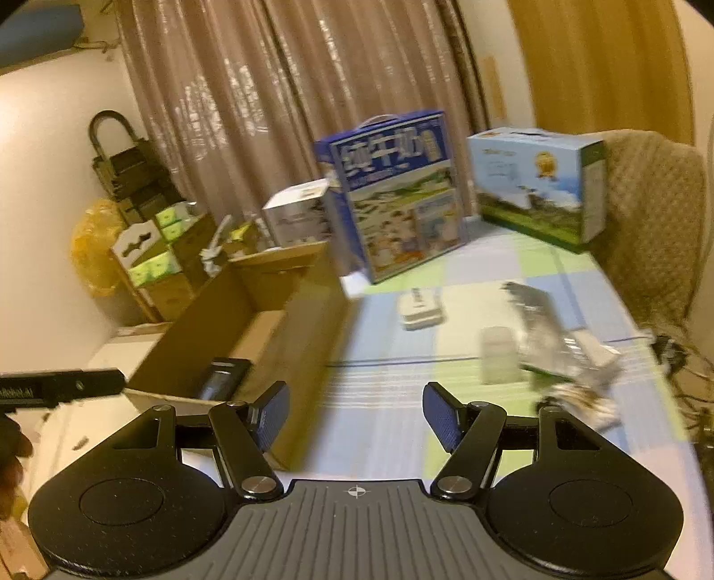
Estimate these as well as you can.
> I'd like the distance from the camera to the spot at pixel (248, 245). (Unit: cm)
128.6 cm
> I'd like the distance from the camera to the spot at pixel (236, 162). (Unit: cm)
165.8 cm
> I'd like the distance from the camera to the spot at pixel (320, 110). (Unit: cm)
141.0 cm
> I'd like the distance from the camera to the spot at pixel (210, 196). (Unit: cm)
182.3 cm
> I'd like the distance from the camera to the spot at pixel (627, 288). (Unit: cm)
66.0 cm
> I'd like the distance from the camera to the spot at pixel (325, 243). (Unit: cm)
53.3 cm
